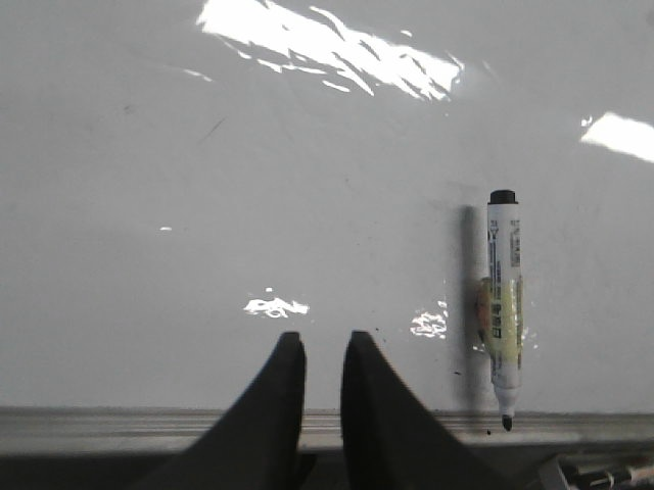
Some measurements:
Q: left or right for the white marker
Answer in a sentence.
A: To line up with the white marker, the gripper must shift right.
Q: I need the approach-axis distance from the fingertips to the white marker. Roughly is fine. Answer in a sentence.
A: The axial distance from the jaws to the white marker is 13 cm.
